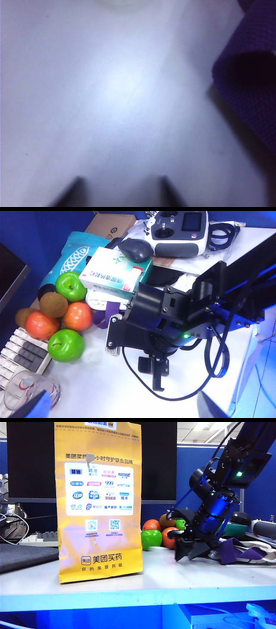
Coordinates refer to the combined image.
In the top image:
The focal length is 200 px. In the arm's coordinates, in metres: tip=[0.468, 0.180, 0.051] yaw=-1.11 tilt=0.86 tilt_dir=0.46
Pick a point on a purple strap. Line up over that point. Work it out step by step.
Purple strap: pixel (252, 77)
Going straight down, the gripper lands at: (124, 177)
Gap right in the picture ~ 0.062 m
Gap up in the picture ~ 0.048 m
Picture right, in the arm's axes = (cos(yaw), sin(yaw)) = (cos(-1.11), sin(-1.11)) = (0.445, -0.896)
Picture up, in the arm's axes = (-sin(yaw), cos(yaw)) = (0.896, 0.445)
Move = gap right * picture right + gap up * picture up = 0.062 * (0.445, -0.896) + 0.048 * (0.896, 0.445) = (0.071, -0.034) m
New position = tip + move = (0.468, 0.180) + (0.071, -0.034) = (0.539, 0.146) m
Length of the move = sqrt(0.071**2 + (-0.034)**2) = 0.079 m
Lined up before moving (within 0.02 m)? 0.079 >= 0.02, so no
